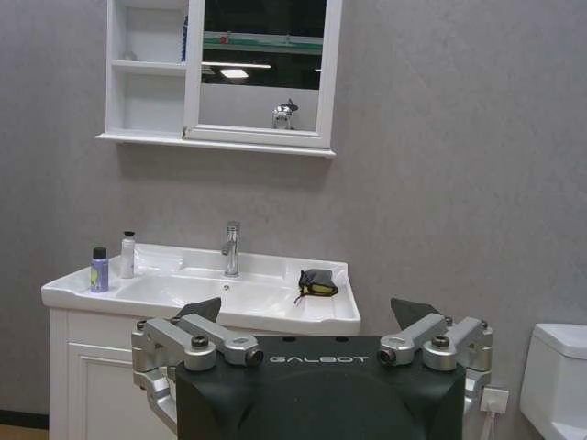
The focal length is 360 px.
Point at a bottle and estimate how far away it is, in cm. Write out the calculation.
Location: (127, 252)
Opposite edges: (126, 278), (128, 231)
Size in pixels = √((128 − 126)² + (278 − 231)²) = 47 px
Physical size ≈ 14.9 cm
Distance = focal length × physical size / size in pixels = 360 × 14.9 / 47 = 114.1 cm
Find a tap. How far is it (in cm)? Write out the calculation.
Location: (233, 229)
Opposite edges: (230, 276), (231, 221)
Size in pixels = √((231 − 230)² + (276 − 221)²) = 55 px
Physical size ≈ 19.7 cm
Distance = focal length × physical size / size in pixels = 360 × 19.7 / 55 = 128.9 cm
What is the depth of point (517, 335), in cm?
128.8
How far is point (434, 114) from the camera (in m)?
1.21
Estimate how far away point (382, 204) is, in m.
1.26
